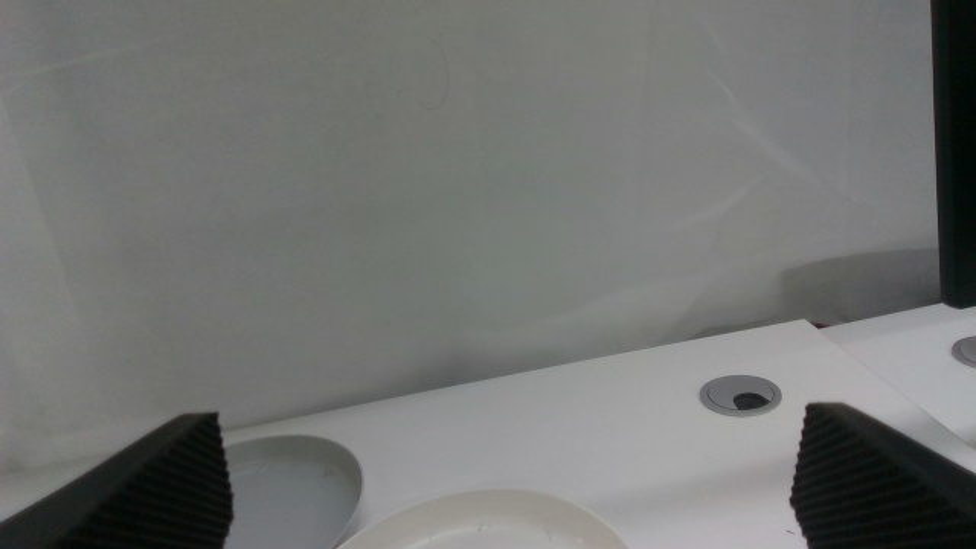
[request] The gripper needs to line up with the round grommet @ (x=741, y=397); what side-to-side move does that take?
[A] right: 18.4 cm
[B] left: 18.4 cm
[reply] A
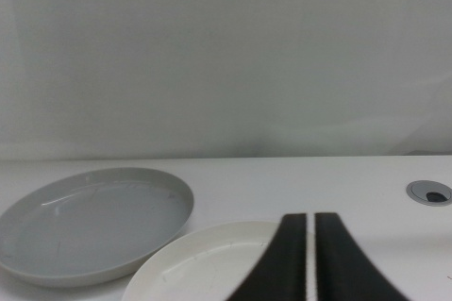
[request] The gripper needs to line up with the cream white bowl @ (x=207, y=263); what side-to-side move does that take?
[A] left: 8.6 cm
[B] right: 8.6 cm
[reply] A
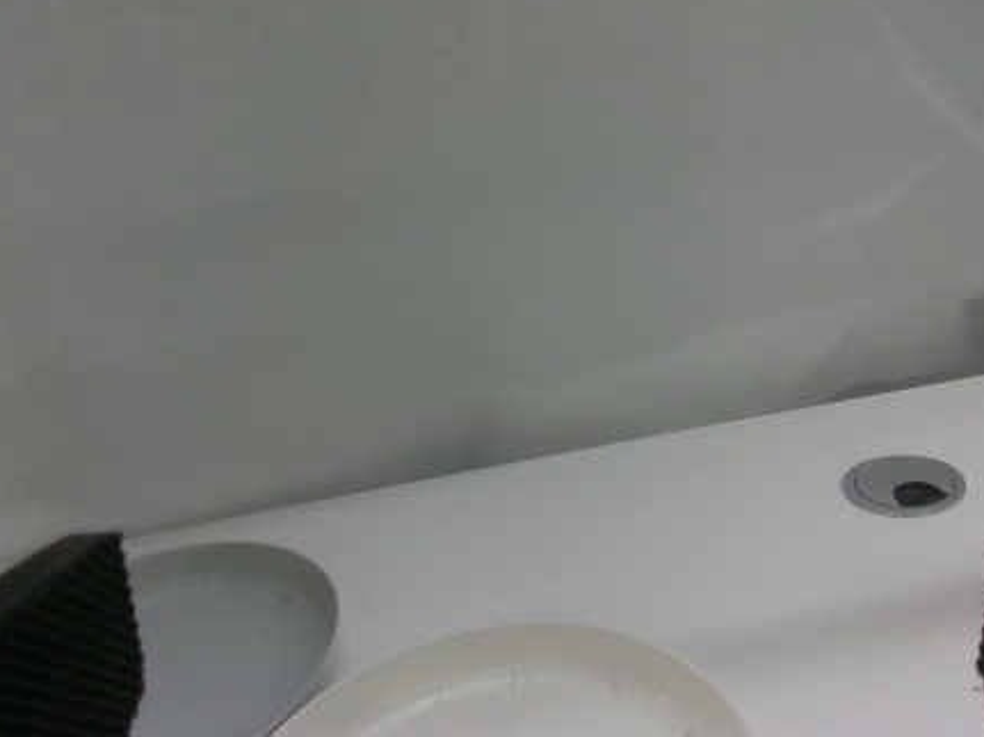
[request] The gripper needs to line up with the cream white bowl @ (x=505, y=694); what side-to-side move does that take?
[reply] Left: 1.3 cm.
